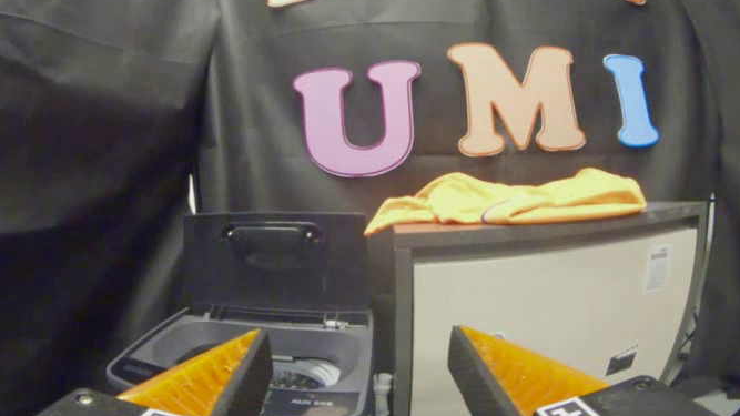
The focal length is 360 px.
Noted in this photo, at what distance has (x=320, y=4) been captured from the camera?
2.582 ft

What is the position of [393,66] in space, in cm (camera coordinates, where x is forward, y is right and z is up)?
(78.7, 5.6, 37.8)

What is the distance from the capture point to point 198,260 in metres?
0.617

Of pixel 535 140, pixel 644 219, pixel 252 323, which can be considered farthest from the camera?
pixel 535 140

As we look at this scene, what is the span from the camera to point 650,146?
0.732 m

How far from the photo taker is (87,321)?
1.594 feet

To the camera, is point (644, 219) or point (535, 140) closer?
point (644, 219)

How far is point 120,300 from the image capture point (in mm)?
580

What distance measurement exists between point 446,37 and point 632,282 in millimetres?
741

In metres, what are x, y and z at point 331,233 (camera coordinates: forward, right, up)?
(0.607, -0.065, -0.050)

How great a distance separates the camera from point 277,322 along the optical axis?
616mm

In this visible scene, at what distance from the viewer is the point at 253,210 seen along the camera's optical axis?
2.770 feet

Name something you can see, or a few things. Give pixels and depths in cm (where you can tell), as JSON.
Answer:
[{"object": "pale cabinet", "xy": [547, 307], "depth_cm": 29.7}, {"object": "yellow clothes", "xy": [509, 198]}, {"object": "washing machine lid", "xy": [273, 259], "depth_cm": 61.3}]

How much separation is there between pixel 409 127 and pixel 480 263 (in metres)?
0.572

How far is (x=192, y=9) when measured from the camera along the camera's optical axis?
70.6 cm

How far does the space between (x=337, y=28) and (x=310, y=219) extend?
560mm

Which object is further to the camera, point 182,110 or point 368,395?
point 182,110

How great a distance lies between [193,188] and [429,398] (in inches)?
29.53
